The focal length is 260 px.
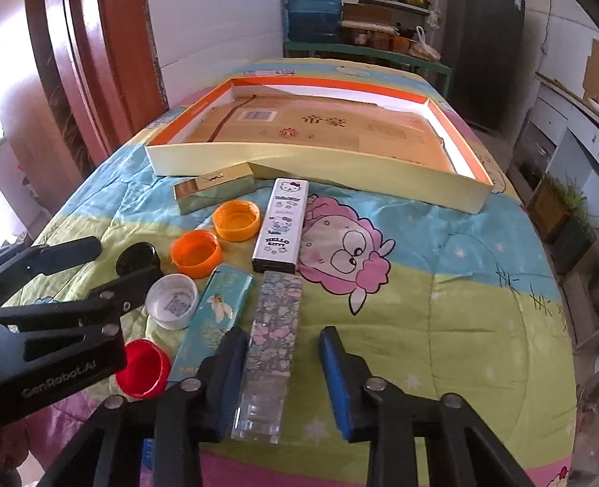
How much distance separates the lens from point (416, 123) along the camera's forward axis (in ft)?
0.989

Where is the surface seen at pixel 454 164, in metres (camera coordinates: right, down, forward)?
(0.168, -0.088, 0.239)

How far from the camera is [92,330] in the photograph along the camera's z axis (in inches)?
2.91

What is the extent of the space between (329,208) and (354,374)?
0.125 metres

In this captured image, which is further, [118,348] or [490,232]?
[490,232]

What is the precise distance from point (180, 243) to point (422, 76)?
254.8cm

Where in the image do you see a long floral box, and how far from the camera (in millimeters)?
[277,331], 111 millimeters

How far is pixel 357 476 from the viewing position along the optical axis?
7.9 cm

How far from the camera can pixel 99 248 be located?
0.511 feet

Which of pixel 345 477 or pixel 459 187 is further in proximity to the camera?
pixel 459 187

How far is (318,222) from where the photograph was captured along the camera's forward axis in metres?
0.177

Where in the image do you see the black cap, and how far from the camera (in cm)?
[138,258], 14.6 cm

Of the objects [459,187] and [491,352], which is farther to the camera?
[459,187]

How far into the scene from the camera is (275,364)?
0.330ft

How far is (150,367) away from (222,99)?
0.347 meters

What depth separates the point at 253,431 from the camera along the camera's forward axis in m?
0.081

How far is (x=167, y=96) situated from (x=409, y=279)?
447 millimetres

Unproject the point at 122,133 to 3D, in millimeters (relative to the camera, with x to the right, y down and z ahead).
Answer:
(-267, -178, 312)

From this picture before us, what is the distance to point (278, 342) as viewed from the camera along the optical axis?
0.108 metres
